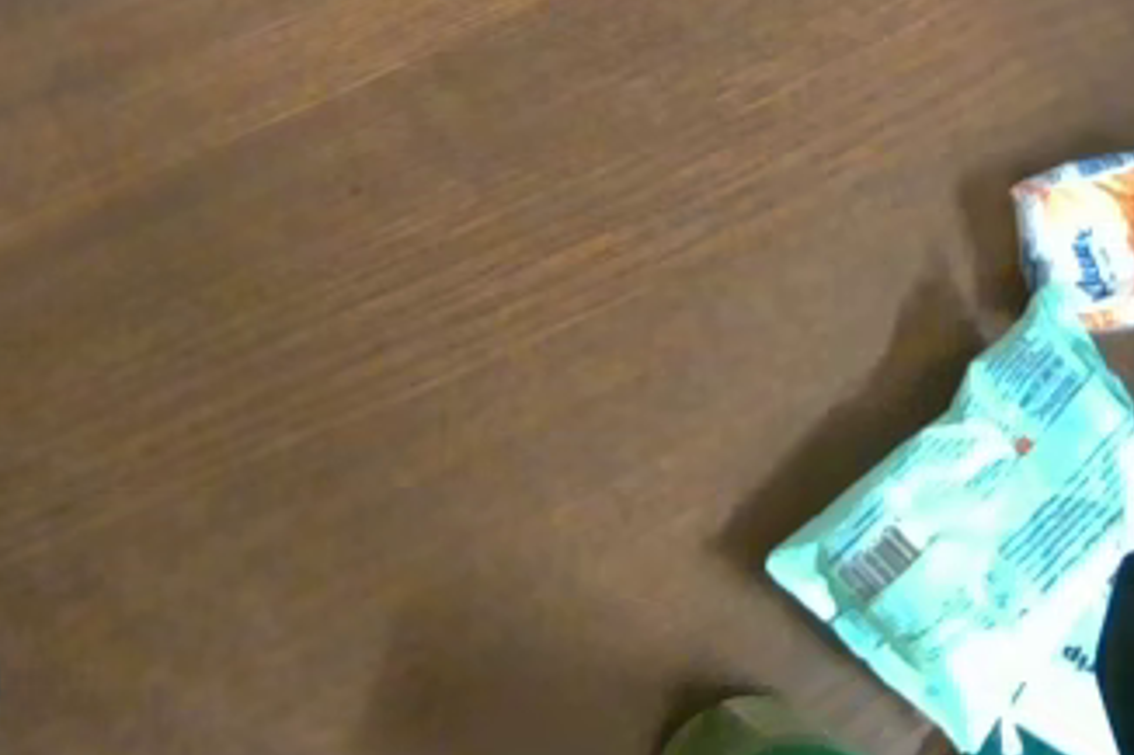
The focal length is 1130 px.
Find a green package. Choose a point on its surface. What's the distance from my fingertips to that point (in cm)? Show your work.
Where the fingertips would meet: at (543, 628), depth ≈ 9.5 cm
Green package: at (954, 558), depth ≈ 34.0 cm
Ahead = object depth - fingertip depth = 34.0 - 9.5 = 24.5 cm
Right of the fingertips ≈ 12.2 cm
Down from the fingertips ≈ 6.6 cm
Straight-line distance = √(ahead² + right² + down²) = √(24.5² + 12.2² + 6.6²) = 28.2 cm
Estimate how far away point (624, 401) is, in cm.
37.5
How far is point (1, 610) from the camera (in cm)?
35.8
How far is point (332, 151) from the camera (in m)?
0.388
